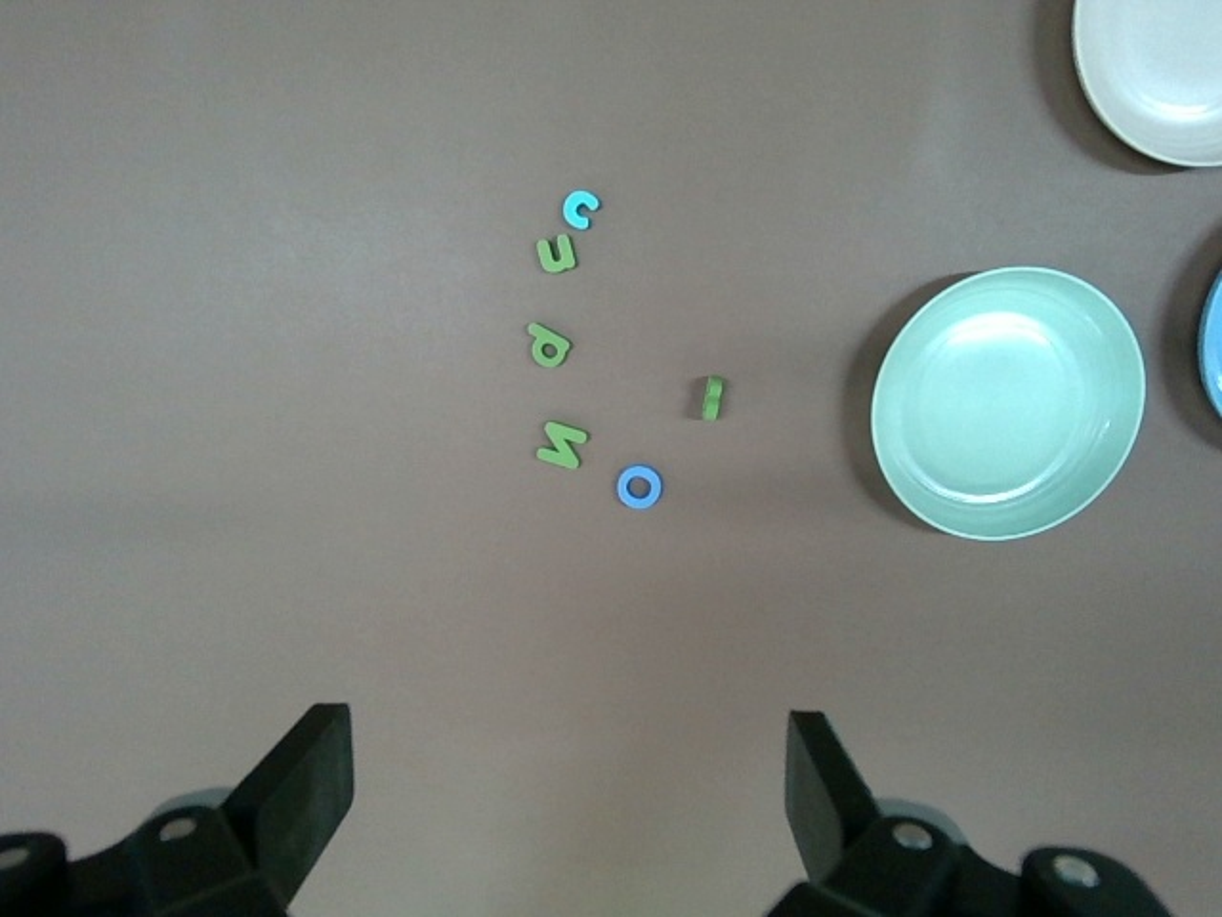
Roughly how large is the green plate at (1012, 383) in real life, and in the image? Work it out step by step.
True size ≈ 19.7 cm
Edge pixels: (907, 504), (1109, 302)
Apparent size = √((1109 − 907)² + (504 − 302)²) = 286 px
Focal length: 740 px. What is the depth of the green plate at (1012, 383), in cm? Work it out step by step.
Distance from the camera = focal length × true size ÷ apparent size = 740 × 19.7 ÷ 286 = 51.0 cm
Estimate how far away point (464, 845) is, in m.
0.628
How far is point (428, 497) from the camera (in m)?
0.563
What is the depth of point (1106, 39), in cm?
49.4
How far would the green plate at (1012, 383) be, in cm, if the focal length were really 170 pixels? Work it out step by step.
Distance from the camera = focal length × true size ÷ apparent size = 170 × 19.7 ÷ 286 = 11.7 cm
